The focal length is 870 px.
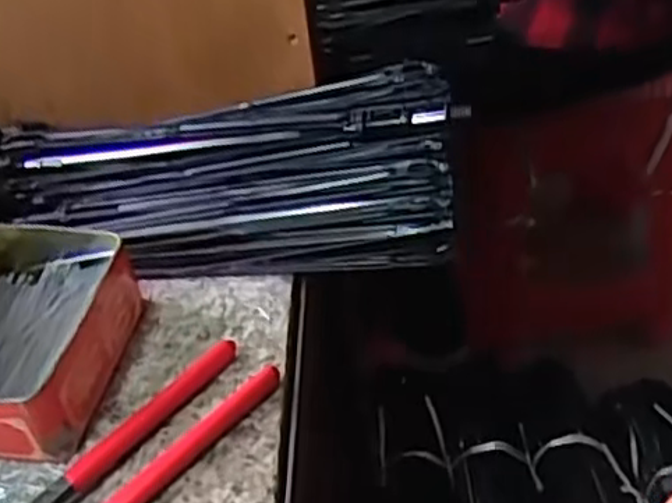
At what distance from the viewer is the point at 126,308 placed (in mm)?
483

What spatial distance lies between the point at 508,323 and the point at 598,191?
0.964 ft

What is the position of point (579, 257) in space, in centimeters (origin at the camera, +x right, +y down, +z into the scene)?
(39.9, 0.9, 142.2)

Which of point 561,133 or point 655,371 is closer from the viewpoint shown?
point 561,133

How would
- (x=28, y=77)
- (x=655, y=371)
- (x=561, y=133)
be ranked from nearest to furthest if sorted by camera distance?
1. (x=28, y=77)
2. (x=561, y=133)
3. (x=655, y=371)

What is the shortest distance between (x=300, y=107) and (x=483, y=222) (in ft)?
2.45

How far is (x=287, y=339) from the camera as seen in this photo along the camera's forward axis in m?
0.47

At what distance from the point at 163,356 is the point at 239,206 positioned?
0.11m

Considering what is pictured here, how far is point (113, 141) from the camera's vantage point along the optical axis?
573 millimetres

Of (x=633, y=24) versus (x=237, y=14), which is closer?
(x=237, y=14)

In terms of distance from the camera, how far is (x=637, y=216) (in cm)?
138.6

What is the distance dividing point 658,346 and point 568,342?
0.19 meters

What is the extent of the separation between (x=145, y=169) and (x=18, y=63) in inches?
6.04

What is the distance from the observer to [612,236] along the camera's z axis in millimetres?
1406

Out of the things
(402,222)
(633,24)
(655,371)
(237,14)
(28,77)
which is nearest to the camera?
(402,222)

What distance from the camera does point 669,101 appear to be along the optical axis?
3.942 ft

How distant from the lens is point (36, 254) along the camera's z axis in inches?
19.39

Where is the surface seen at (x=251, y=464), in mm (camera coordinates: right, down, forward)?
(-40, 101, 410)

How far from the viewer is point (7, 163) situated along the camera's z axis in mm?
592

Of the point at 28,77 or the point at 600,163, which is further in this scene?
the point at 600,163

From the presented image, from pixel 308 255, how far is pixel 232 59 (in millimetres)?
183

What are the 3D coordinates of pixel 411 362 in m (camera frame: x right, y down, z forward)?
(0.105, 0.153, 1.193)

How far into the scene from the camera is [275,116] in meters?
0.57
